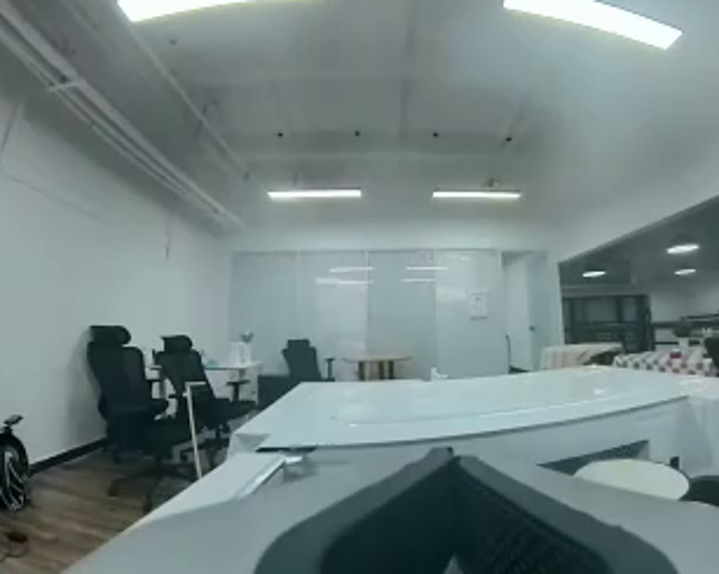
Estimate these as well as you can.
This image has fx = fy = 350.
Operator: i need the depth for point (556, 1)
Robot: 56.8 inches
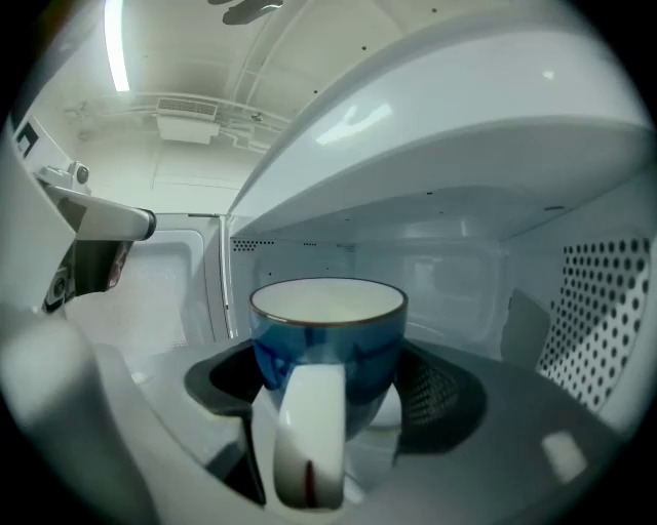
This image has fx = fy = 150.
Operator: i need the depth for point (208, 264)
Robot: 6.9 inches
